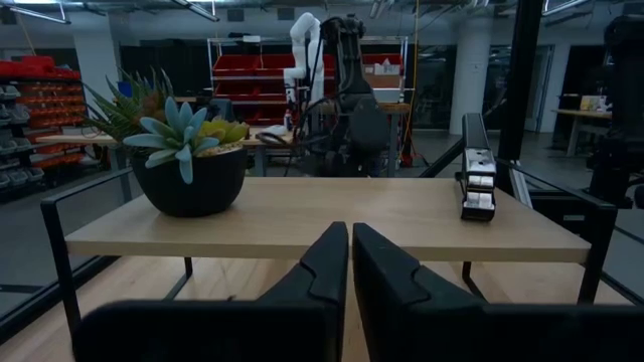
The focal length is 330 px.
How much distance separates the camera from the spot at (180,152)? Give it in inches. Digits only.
9.3

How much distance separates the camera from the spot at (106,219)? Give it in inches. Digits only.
11.5

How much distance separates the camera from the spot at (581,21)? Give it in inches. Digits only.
157.0

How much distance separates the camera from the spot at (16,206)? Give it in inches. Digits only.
119.9

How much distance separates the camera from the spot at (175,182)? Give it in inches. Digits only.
10.5

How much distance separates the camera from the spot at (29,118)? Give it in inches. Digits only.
132.7

